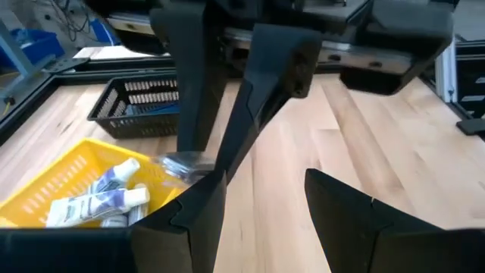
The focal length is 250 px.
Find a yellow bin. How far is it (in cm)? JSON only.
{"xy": [63, 181], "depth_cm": 27.4}
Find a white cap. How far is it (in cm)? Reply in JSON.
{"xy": [129, 167], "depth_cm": 26.6}
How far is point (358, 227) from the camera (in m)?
0.065
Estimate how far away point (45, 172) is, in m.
0.259
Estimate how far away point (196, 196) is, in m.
0.079
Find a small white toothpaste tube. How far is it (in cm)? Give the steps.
Position in the image: (74, 211)
Endpoints: (48, 215), (148, 198)
Size in the image = sqrt((148 - 48)**2 + (215 - 198)**2) = 101 px
Real size ~ 10.0 cm
Distance = focal length * real size / size in the image = 250 * 10.0 / 101 = 24.8 cm
